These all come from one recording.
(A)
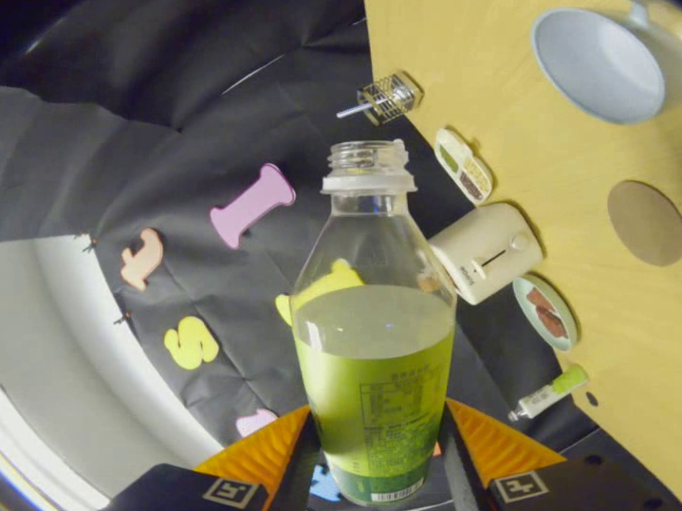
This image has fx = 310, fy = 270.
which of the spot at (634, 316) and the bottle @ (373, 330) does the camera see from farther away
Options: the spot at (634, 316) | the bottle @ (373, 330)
the spot at (634, 316)

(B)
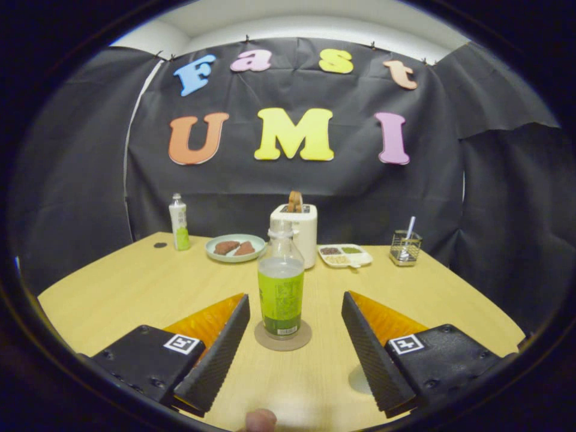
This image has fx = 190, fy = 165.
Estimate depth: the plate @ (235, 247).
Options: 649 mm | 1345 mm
649 mm

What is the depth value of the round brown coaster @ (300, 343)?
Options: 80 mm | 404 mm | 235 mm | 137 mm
235 mm

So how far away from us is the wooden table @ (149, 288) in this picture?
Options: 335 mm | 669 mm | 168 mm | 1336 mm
335 mm

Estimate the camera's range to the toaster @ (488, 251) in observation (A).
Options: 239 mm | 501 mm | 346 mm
501 mm

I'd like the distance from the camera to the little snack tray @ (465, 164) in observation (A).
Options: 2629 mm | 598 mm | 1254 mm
598 mm

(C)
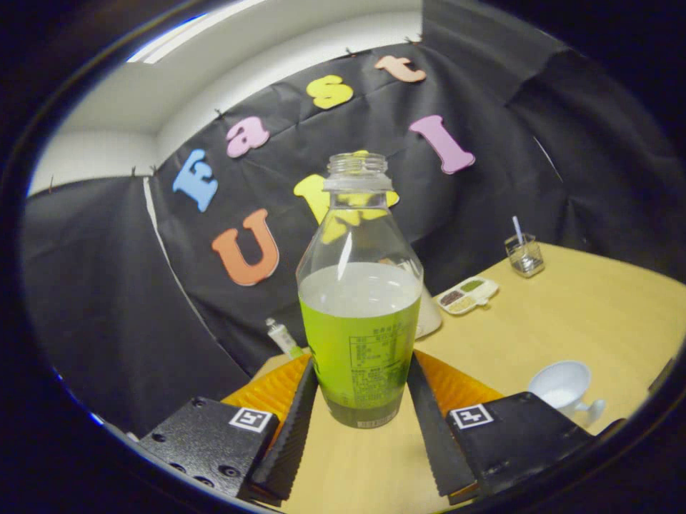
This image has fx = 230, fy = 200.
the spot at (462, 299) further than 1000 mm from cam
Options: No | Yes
No

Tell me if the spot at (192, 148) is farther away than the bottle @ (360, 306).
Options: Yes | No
Yes

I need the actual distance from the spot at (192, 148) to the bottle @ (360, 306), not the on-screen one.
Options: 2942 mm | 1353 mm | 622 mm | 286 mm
1353 mm

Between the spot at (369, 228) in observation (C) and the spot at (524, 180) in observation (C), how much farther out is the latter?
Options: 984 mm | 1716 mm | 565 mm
565 mm

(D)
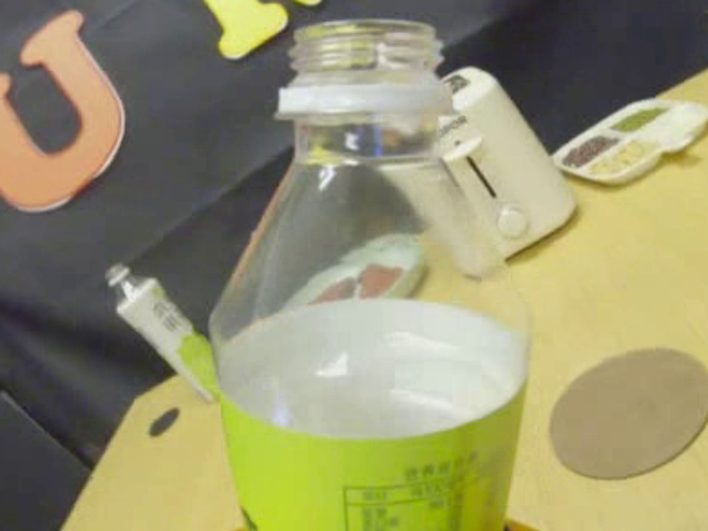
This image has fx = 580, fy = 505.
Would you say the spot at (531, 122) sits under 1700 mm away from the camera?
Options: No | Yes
Yes

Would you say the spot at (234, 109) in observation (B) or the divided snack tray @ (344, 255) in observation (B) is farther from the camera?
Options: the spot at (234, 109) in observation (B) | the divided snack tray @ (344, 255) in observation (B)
the spot at (234, 109) in observation (B)

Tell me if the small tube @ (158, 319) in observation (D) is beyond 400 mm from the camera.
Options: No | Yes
Yes

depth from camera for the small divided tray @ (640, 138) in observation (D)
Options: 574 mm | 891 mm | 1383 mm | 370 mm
574 mm

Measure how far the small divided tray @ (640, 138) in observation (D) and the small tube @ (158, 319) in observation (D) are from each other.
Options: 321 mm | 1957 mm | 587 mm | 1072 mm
587 mm

